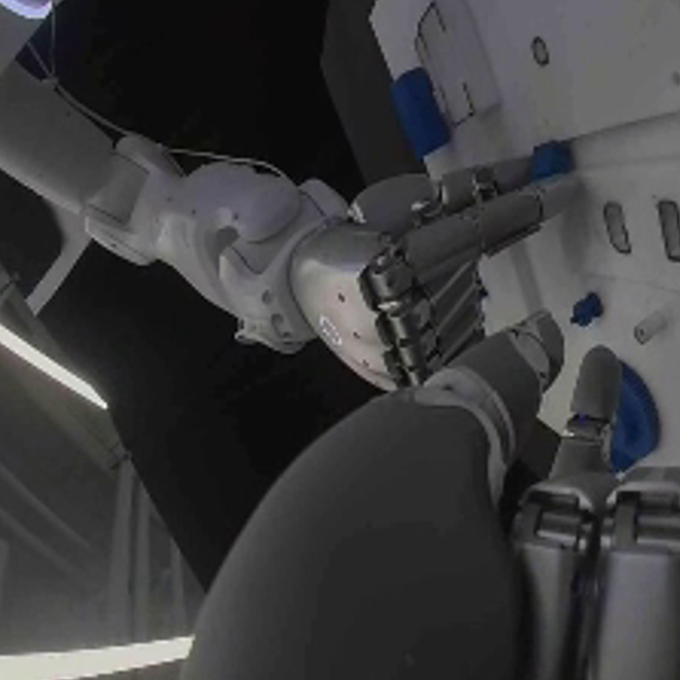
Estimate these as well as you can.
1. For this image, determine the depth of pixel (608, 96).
5.8 inches
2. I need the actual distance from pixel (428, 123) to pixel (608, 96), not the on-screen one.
7.9 inches
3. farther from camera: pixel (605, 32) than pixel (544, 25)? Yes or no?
no
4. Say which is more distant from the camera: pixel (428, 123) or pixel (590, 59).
pixel (428, 123)
